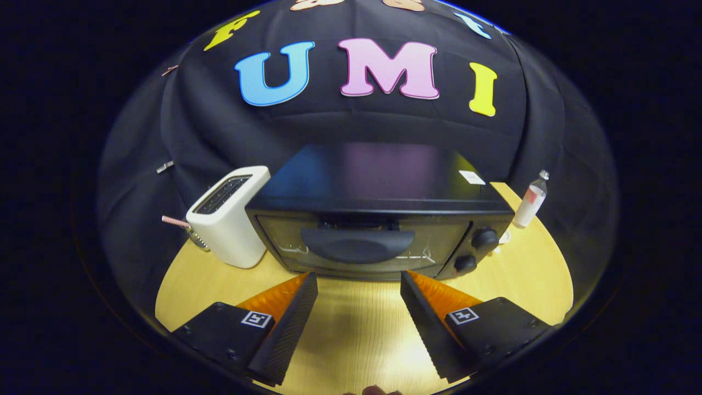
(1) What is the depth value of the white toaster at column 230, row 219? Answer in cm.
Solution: 23.8 centimeters.
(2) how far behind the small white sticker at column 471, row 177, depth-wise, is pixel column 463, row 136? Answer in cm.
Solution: 42.7 centimeters.
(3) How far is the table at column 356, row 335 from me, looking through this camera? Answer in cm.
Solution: 19.5 centimeters.
